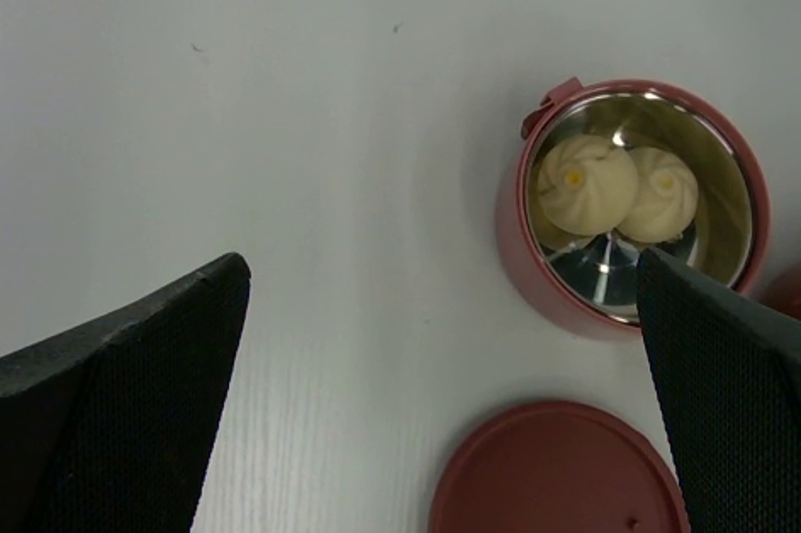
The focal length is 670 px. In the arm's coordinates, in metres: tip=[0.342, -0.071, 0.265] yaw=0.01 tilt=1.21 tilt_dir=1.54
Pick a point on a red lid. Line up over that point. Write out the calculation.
Red lid: pixel (555, 486)
Spot straight below the gripper: (397, 351)
Error right in the picture ≈ 0.089 m
Error up in the picture ≈ -0.073 m
Picture right, in the arm's axes = (cos(yaw), sin(yaw)) = (cos(0.01), sin(0.01)) = (1.000, 0.010)
Picture up, in the arm's axes = (-sin(yaw), cos(yaw)) = (-0.010, 1.000)
Move = error right × picture right + error up × picture up = 0.089 × (1.000, 0.010) + (-0.073) × (-0.010, 1.000) = (0.090, -0.072) m
Target = tip + move = (0.342, -0.071) + (0.090, -0.072) = (0.432, -0.143) m
Length of the move = √(0.090² + (-0.072)²) = 0.115 m
Lined up already (within 0.02 m)? 0.115 ≥ 0.02, so no
